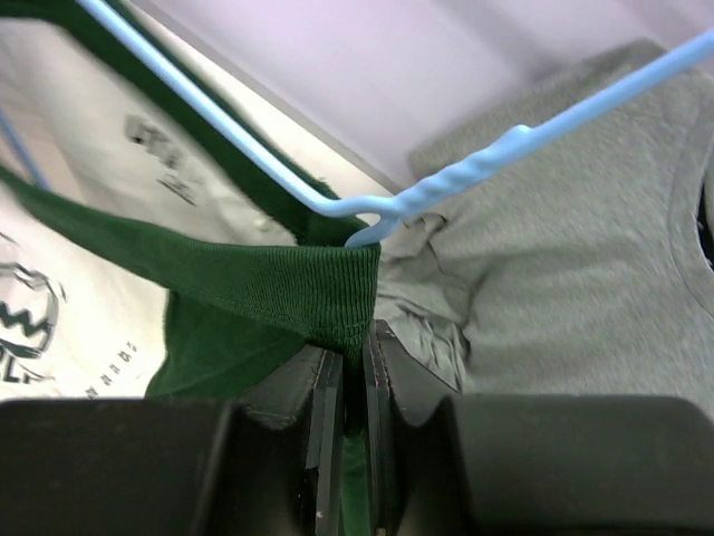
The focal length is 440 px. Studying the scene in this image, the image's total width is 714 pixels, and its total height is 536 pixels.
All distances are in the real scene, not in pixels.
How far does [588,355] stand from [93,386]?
0.417 meters

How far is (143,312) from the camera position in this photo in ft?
1.165

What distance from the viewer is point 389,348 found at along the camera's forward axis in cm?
10.8

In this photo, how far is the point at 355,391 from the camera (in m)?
0.115

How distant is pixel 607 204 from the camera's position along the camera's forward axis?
14.95 inches

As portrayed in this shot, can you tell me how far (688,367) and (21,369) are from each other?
1.623ft

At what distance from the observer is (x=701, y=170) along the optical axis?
0.323 m

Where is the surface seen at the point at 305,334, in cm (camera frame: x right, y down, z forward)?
(-1.4, 1.9, 12.5)

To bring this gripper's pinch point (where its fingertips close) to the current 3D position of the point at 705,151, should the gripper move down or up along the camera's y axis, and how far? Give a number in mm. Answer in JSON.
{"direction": "up", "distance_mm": 106}

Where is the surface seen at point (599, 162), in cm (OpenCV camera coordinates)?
(21.9, -9.2, 38.7)

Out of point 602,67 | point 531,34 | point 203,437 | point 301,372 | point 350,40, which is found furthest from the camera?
point 350,40

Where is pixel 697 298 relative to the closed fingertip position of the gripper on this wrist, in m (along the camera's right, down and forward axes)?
(0.251, 0.003, 0.167)

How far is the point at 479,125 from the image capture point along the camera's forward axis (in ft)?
1.718

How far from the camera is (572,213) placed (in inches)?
15.94

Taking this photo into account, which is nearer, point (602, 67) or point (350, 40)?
point (602, 67)

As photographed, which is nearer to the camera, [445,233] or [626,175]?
[626,175]

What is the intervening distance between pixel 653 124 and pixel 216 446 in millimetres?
425

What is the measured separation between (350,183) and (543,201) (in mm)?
287

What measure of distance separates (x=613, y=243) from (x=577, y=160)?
0.278 feet

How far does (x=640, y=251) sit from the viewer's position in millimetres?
355

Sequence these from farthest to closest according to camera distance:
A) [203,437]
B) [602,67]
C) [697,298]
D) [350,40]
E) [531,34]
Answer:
[350,40], [531,34], [602,67], [697,298], [203,437]

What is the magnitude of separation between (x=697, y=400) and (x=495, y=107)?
34.9cm

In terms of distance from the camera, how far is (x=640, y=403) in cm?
3.3

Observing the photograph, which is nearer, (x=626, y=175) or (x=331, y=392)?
(x=331, y=392)

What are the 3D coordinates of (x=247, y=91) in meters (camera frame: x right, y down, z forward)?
(-0.149, -0.246, 0.615)

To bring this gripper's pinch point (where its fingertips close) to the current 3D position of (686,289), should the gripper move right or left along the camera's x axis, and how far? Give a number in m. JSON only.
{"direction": "right", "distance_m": 0.248}

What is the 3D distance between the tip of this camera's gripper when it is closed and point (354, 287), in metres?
0.038
